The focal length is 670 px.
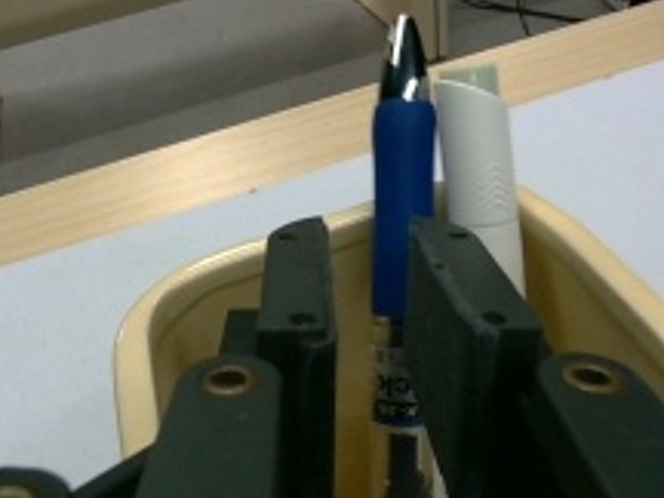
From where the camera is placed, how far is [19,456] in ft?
0.754

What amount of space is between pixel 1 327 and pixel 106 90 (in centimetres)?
180.5

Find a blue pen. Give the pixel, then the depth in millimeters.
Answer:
[401,167], 103 millimeters

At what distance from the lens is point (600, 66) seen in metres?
0.414

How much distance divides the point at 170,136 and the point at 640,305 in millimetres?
1689

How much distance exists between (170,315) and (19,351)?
0.178 metres

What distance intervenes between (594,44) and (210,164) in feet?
0.853

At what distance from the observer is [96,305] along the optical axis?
281mm

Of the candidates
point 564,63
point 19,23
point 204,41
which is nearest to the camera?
point 564,63

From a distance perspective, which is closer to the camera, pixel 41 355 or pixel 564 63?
pixel 41 355

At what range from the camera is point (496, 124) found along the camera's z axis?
0.102 m

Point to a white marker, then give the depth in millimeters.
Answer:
(481,167), 101 millimeters

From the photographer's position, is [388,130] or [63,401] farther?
[63,401]

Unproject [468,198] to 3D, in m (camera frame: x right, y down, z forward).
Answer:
(0.021, -0.008, 0.102)

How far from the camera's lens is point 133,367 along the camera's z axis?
0.357 ft

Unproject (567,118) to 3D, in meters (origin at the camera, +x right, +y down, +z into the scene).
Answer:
(0.119, -0.067, 0.340)

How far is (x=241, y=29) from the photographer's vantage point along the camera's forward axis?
7.002ft

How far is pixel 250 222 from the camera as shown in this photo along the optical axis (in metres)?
0.312

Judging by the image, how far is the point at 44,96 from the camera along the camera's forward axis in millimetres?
1962
